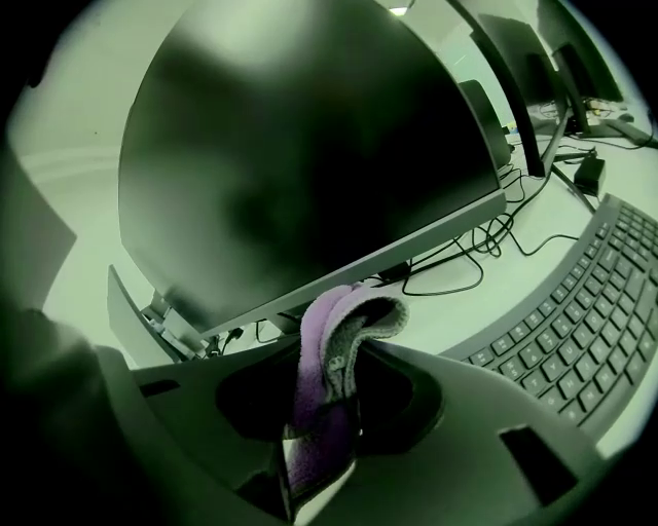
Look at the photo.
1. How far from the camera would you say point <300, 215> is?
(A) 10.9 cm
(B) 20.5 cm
A
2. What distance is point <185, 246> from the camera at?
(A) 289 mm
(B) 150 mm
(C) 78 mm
B
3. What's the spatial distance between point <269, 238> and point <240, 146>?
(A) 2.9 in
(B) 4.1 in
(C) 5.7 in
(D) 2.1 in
A
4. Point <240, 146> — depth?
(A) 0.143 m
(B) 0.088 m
B
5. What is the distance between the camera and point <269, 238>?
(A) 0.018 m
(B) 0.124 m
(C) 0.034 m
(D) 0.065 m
B
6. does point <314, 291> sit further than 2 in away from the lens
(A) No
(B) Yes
B
